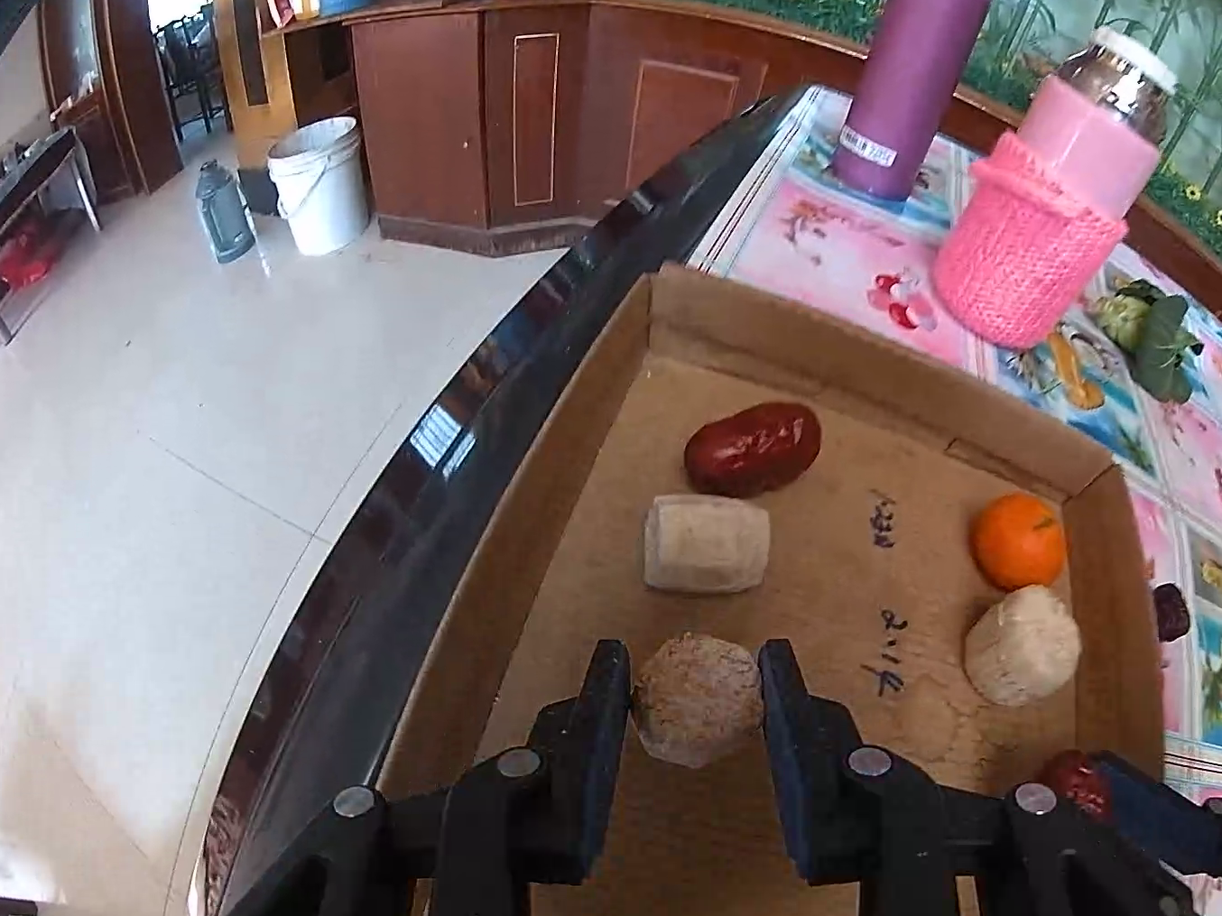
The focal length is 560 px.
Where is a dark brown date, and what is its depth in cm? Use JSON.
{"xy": [759, 450], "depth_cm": 16.3}
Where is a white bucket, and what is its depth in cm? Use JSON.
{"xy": [313, 165], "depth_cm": 103.5}
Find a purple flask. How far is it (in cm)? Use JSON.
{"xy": [894, 120], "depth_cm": 28.3}
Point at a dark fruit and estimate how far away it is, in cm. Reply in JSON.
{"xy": [1165, 601], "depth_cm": 18.5}
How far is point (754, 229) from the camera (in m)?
0.27
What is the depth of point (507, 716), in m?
0.13
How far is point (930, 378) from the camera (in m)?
0.18
